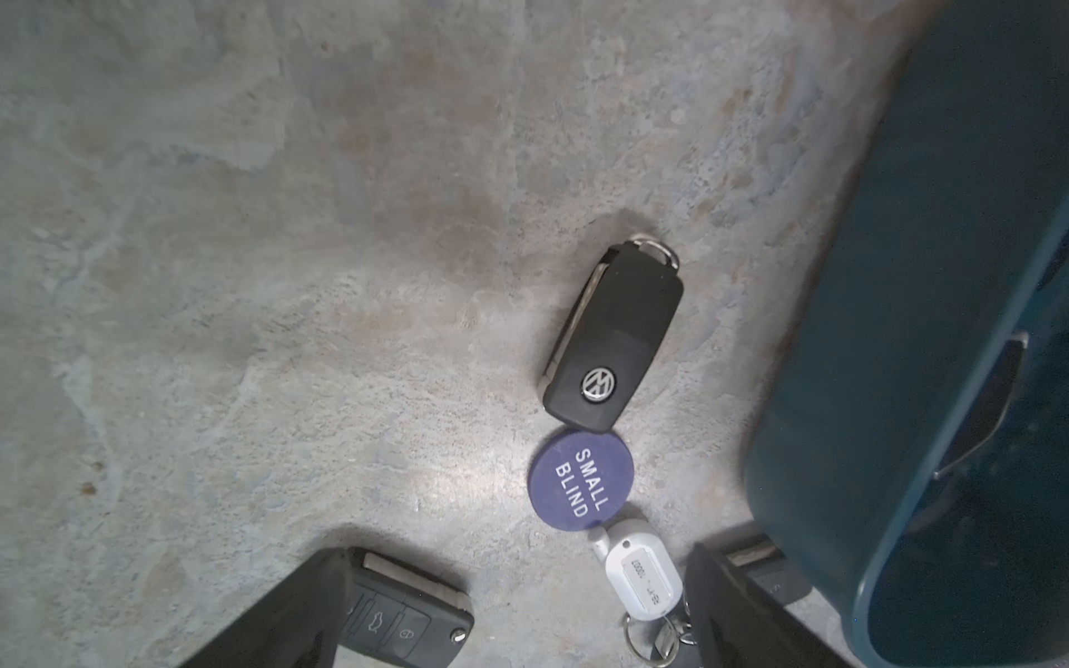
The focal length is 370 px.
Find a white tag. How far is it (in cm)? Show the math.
Location: (639, 579)
Endpoints: (611, 585), (668, 555)
Apparent span = sqrt((668 - 611)^2 + (585 - 555)^2) = 64 px
Actual span: about 2.9 cm
Distance = focal length * actual span / apparent span = 370 * 2.9 / 64 = 16.8 cm
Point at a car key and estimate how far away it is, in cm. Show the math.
Location: (613, 335)
Endpoints: (565, 423), (661, 242)
Apparent span = sqrt((661 - 565)^2 + (423 - 242)^2) = 205 px
Actual span: about 7.1 cm
Distance = focal length * actual span / apparent span = 370 * 7.1 / 205 = 12.8 cm
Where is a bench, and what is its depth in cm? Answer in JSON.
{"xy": [230, 231], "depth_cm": 11.1}
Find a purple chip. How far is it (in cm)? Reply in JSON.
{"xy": [579, 487], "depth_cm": 15.9}
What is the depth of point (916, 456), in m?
0.11
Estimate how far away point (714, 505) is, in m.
0.18
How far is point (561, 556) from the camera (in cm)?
17.2
